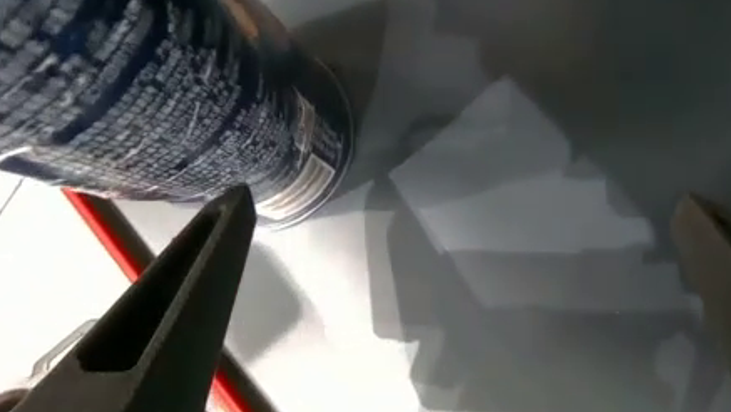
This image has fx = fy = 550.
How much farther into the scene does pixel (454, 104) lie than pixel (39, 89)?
4.5 inches
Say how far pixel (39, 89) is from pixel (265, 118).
2.0 inches
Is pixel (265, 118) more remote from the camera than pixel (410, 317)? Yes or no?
no
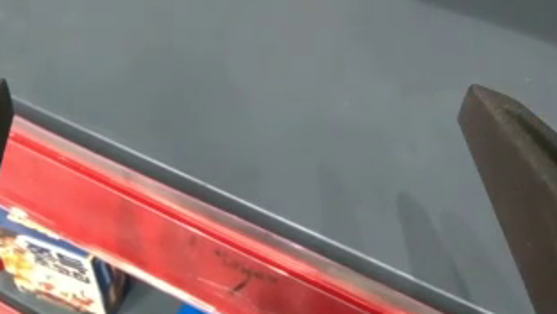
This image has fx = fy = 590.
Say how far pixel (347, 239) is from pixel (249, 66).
3.4 inches
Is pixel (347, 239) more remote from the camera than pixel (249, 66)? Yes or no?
no
